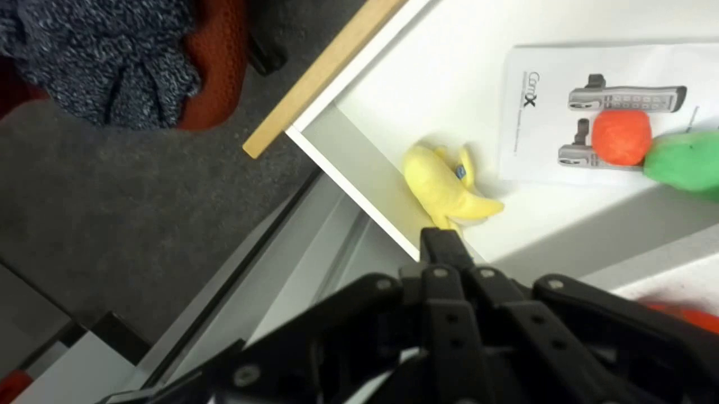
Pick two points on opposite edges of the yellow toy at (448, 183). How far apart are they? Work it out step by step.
Real span: about 12.0 cm
Edge pixels: (423, 140), (472, 223)
Span in the image = sqrt((472 - 423)^2 + (223 - 140)^2) = 96 px
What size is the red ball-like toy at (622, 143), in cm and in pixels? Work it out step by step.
Real span: about 5.3 cm
Edge pixels: (622, 110), (622, 166)
Span in the image = 166 - 110 = 56 px
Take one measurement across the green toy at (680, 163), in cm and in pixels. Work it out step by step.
Real span: about 5.4 cm
Edge pixels: (680, 132), (680, 189)
Span in the image = 189 - 132 = 57 px
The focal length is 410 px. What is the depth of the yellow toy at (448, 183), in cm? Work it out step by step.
Depth = focal length * real span / span in the image = 410 * 12.0 / 96 = 51.2 cm
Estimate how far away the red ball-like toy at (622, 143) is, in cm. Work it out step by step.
Depth = focal length * real span / span in the image = 410 * 5.3 / 56 = 38.8 cm
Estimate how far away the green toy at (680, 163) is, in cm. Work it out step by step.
Depth = focal length * real span / span in the image = 410 * 5.4 / 57 = 38.8 cm
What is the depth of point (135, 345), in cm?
248.8
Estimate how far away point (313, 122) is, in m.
0.458
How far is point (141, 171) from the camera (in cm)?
183.0
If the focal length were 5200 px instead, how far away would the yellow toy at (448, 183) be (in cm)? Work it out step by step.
Depth = focal length * real span / span in the image = 5200 * 12.0 / 96 = 650.0 cm
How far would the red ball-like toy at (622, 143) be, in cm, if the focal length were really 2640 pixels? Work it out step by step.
Depth = focal length * real span / span in the image = 2640 * 5.3 / 56 = 249.9 cm
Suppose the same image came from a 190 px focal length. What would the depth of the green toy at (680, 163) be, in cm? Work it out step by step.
Depth = focal length * real span / span in the image = 190 * 5.4 / 57 = 18.0 cm
